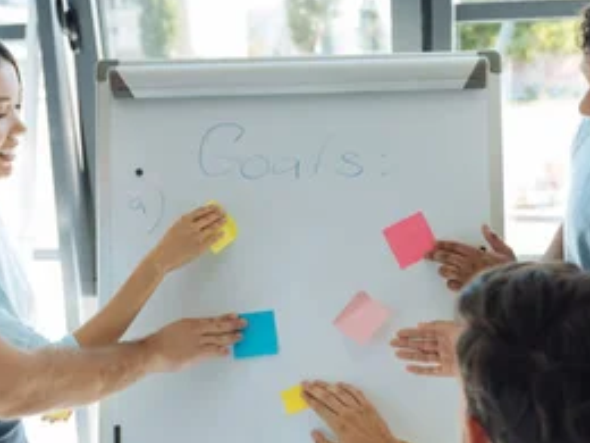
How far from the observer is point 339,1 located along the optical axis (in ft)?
7.84

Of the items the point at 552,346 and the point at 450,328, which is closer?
the point at 552,346

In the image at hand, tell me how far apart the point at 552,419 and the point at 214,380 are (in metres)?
0.93

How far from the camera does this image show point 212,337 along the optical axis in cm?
158

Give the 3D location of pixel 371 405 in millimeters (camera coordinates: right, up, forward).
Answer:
(133, -322, 1591)

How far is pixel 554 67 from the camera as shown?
2.36 metres

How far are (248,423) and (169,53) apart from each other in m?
1.26

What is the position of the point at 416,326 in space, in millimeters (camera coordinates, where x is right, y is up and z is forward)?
(213, -184, 1604)

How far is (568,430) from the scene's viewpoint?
758mm

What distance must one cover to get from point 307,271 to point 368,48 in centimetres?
96

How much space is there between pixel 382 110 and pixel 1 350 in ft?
2.51

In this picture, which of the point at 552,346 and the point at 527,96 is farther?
the point at 527,96

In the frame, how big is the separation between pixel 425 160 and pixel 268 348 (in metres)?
0.43

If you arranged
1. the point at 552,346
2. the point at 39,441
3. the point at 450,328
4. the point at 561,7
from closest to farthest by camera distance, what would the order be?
the point at 552,346
the point at 450,328
the point at 561,7
the point at 39,441

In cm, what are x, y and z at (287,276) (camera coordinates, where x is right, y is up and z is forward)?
(-1, -10, 162)

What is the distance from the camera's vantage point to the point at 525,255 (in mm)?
2493

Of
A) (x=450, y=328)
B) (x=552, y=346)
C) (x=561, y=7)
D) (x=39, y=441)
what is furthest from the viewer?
(x=39, y=441)

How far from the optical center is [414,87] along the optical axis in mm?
1628

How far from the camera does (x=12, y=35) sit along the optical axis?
8.21 feet

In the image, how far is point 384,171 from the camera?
5.32 feet

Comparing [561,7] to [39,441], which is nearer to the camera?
[561,7]

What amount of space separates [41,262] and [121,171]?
1219 millimetres

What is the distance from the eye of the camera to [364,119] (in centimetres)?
164
